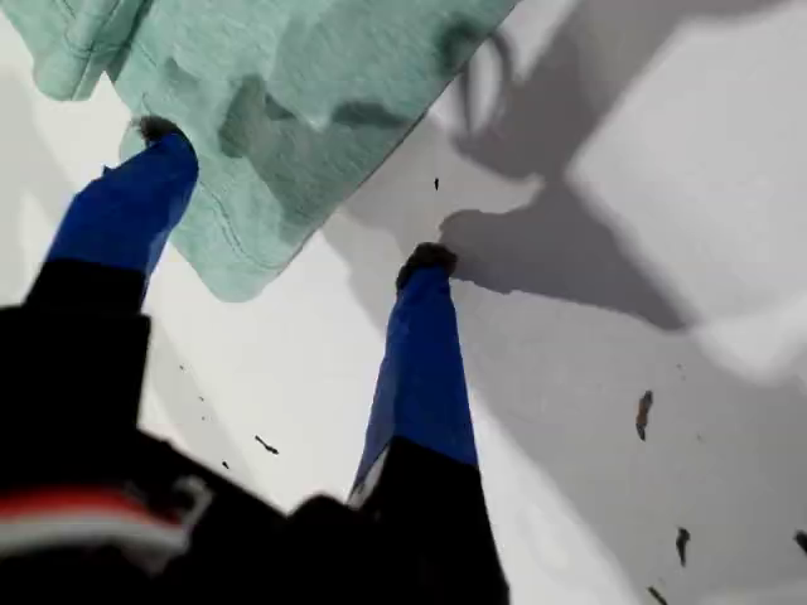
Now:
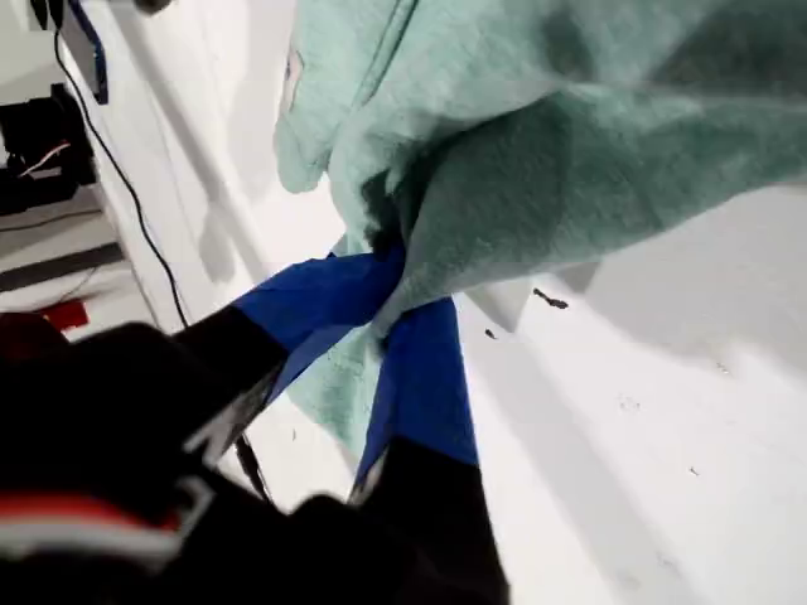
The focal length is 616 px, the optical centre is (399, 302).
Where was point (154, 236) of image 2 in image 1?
out of view
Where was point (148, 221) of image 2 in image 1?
out of view
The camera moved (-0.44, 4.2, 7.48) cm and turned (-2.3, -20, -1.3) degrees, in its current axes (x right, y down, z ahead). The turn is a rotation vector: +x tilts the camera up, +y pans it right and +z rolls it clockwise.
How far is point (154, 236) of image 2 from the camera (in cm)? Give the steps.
Match in image 1: out of view, so can't triangulate
Estimated depth ≈ 57.3 cm
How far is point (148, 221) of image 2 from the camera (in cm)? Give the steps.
Match in image 1: out of view, so can't triangulate
Estimated depth ≈ 57.0 cm
